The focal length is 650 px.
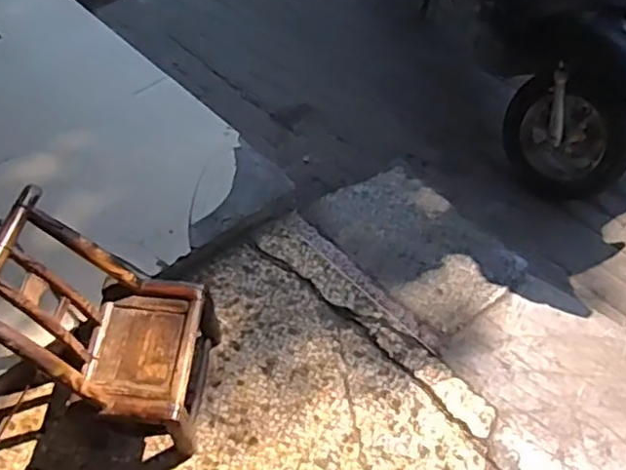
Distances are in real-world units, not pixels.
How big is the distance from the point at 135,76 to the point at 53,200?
1.766 ft

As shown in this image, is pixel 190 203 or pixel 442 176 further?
pixel 442 176

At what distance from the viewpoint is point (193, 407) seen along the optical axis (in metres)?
1.434

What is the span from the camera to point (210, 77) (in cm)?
233.8

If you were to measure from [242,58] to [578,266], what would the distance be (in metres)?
1.372

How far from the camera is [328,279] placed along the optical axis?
167.8 cm

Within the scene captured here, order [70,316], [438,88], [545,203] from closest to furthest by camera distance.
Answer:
[70,316] < [545,203] < [438,88]

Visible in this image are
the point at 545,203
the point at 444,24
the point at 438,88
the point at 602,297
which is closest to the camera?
the point at 602,297

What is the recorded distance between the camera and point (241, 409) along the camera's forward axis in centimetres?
145.6

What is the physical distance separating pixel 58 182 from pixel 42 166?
8.9 centimetres

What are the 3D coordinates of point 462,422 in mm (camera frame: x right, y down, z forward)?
(332, 418, 1467)

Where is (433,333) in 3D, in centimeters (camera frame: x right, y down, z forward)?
(29.2, 24.2, 161.1)

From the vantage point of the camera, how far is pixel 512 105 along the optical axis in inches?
80.39

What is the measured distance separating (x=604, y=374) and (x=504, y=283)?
0.321 m

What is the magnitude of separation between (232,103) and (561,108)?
1032 millimetres

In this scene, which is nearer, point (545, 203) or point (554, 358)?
point (554, 358)

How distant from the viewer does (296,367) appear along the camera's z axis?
1.529 metres

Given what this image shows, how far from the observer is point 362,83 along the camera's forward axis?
7.881 ft

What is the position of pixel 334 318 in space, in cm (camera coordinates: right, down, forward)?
(5.3, 20.6, 161.4)

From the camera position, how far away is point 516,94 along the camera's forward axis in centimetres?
202.7

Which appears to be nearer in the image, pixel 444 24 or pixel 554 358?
pixel 554 358

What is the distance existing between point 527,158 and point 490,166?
120 millimetres

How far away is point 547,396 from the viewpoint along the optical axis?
154.7 cm
